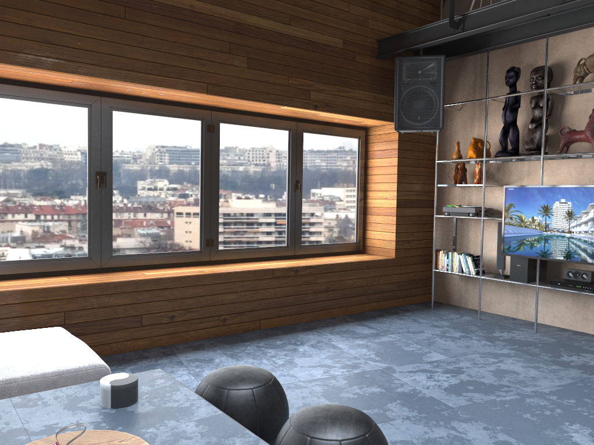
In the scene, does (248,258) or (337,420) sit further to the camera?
(248,258)

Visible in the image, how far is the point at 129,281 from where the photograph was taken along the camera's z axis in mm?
3752

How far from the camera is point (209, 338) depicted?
4.17 m

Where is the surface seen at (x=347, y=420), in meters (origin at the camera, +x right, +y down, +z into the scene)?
(0.16, 0.63, 1.63)

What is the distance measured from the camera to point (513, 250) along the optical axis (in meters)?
4.59

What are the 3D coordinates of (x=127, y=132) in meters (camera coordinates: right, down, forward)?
(-1.37, -0.72, 4.16)

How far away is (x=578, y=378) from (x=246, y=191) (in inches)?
120

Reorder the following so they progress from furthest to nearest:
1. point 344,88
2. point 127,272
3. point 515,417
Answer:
point 344,88
point 127,272
point 515,417

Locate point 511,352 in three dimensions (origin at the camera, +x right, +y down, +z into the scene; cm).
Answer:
(165, 100, 395)

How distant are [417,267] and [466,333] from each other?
1328 millimetres

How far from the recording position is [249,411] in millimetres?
1903

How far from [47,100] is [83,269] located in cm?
129

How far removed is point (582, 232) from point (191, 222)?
3.24 meters

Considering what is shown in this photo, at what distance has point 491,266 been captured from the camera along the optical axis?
17.4 feet

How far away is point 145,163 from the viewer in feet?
14.0

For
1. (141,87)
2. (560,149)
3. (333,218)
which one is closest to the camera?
(141,87)

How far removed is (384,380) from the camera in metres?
3.28

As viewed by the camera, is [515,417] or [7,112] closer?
[515,417]

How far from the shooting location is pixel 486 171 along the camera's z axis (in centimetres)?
533

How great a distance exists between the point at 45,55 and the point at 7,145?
0.75 m

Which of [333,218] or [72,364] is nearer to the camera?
[72,364]

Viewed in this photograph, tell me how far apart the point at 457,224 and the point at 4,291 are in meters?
4.33

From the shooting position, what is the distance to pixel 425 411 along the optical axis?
9.23ft
